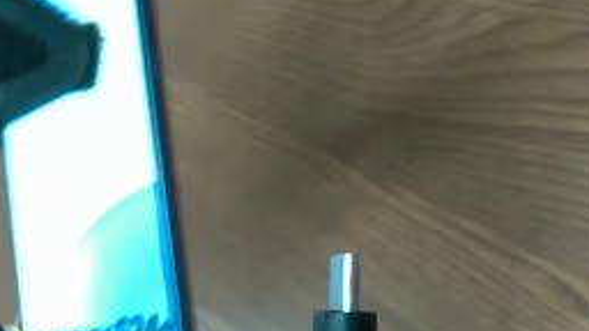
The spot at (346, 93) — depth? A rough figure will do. 534 mm
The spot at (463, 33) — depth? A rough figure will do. 453 mm
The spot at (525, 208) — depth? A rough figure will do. 394 mm
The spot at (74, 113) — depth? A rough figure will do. 249 mm
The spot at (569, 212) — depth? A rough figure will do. 373 mm
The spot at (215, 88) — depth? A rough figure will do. 682 mm
